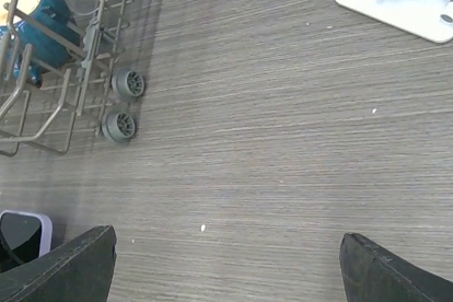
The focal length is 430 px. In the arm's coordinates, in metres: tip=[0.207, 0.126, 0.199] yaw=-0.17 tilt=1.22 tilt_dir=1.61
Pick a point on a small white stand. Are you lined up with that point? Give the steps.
Small white stand: pixel (418, 6)
Where the gripper would land if lowered vertically: (358, 284)
Gap right in the image ≈ 0.063 m
Gap up in the image ≈ 0.205 m
Image right, in the arm's axes = (cos(yaw), sin(yaw)) = (cos(-0.17), sin(-0.17)) = (0.986, -0.169)
Image up, in the arm's axes = (-sin(yaw), cos(yaw)) = (0.169, 0.986)
Move = gap right × image right + gap up × image up = 0.063 × (0.986, -0.169) + 0.205 × (0.169, 0.986) = (0.097, 0.191) m
Goal = tip + move = (0.207, 0.126) + (0.097, 0.191) = (0.304, 0.317) m
Length of the move = √(0.097² + 0.191²) = 0.214 m
Lined up (within 0.02 m)? 0.214 ≥ 0.02, so no
